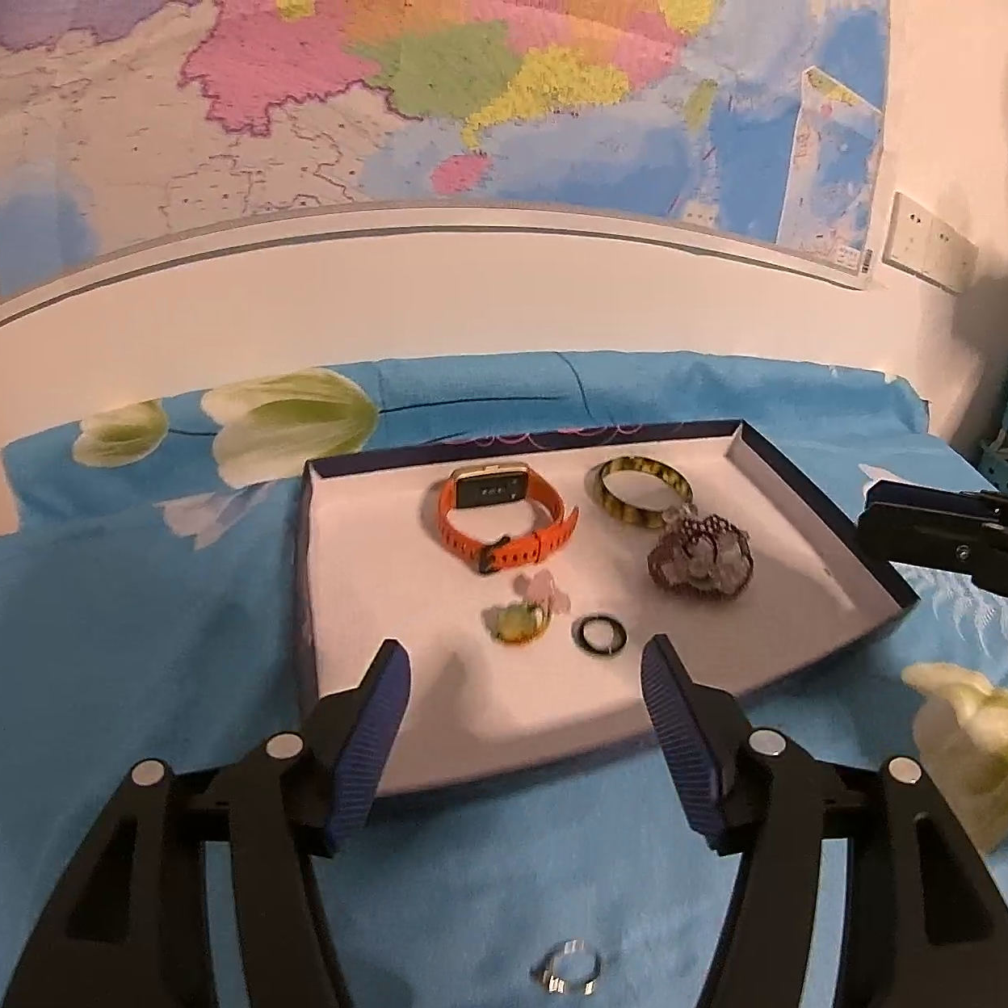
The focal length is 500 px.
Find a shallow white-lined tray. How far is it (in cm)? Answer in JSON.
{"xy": [489, 708], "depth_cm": 18.5}
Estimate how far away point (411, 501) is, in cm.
27.2
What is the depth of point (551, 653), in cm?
20.8
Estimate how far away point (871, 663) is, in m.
0.210
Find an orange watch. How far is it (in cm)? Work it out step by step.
Position in the image: (499, 483)
Edge pixels: (439, 528), (563, 503)
Span in pixels = √((563 - 439)² + (528 - 503)²) = 126 px
True span ≈ 6.8 cm
Distance from the camera = focal length × true span / span in pixels = 500 × 6.8 / 126 = 27.0 cm
